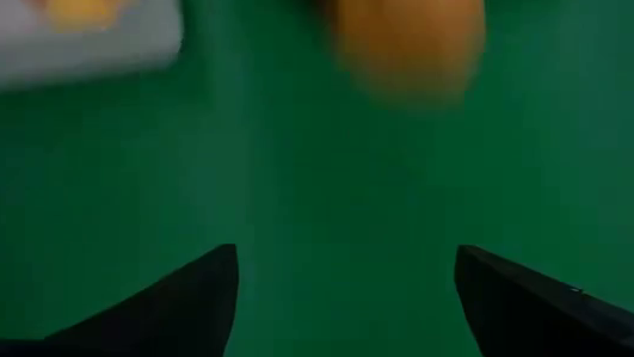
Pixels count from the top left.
Give me the depth of the spot at pixel (393, 131). Report lengths in mm.
Answer: 327 mm
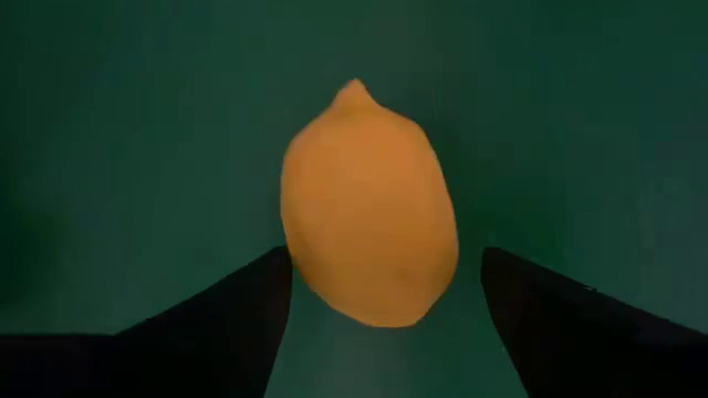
Give me the depth of the spot at pixel (219, 347). Report lengths in mm.
Answer: 61 mm
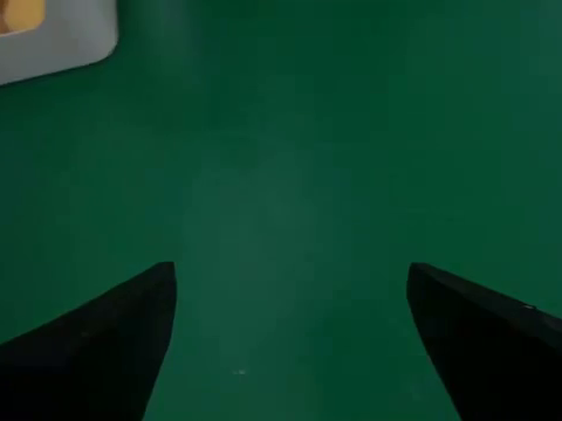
Give me the depth of the spot at pixel (138, 61). Report lengths in mm.
Answer: 340 mm
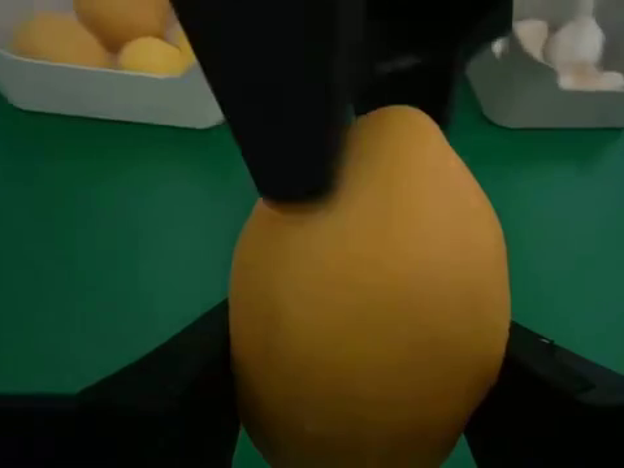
Give me the depth of the spot at pixel (339, 135). Report lengths in mm.
Answer: 57 mm
